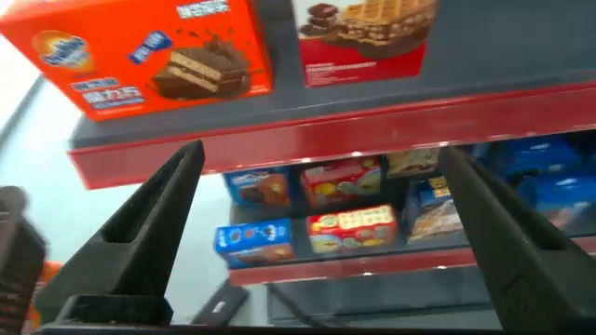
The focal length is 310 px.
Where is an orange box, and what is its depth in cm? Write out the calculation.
Position in the image: (159, 56)
Opposite edges: (30, 60), (268, 60)
Apparent size = 268 - 30 = 238 px
True size ≈ 17.3 cm
Depth = focal length × true size / apparent size = 310 × 17.3 / 238 = 22.5 cm
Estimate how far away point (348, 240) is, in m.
0.549
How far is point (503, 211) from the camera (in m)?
0.089
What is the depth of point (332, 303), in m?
0.899
